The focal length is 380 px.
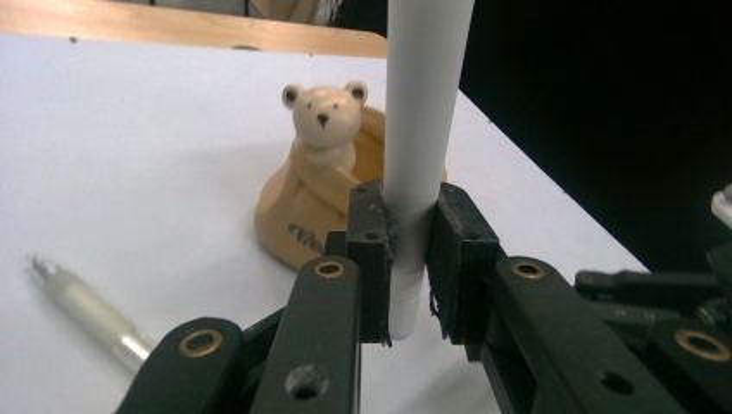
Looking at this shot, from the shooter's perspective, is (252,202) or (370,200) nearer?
(370,200)

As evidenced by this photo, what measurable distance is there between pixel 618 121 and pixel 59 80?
0.860 metres

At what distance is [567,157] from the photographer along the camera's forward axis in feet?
2.713

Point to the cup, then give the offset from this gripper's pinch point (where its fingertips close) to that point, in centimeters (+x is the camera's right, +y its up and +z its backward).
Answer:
(297, 211), offset (-4.3, 0.0, -6.9)

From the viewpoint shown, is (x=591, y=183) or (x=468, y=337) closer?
(x=468, y=337)

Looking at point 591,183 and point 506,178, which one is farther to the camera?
point 591,183

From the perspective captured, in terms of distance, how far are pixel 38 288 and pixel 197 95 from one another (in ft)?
0.552

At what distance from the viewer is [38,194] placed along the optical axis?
181 millimetres

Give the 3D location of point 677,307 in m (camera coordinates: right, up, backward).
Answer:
(0.138, -0.045, -0.164)

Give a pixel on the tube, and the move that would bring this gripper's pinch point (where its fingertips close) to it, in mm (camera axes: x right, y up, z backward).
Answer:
[418, 130], offset (1, 18, 35)

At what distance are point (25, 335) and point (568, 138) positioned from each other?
2.981 ft

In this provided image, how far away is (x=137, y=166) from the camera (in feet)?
0.704

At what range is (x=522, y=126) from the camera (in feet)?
2.954

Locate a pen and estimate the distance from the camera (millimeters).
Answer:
[82,311], 153 millimeters

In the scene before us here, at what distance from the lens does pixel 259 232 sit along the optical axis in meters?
0.204

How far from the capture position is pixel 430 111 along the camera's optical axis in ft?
0.244

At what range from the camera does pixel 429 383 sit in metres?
0.200

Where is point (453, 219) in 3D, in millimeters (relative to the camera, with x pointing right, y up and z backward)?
(19, -3, -83)

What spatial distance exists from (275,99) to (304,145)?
0.169m

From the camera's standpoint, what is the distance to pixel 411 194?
87 millimetres
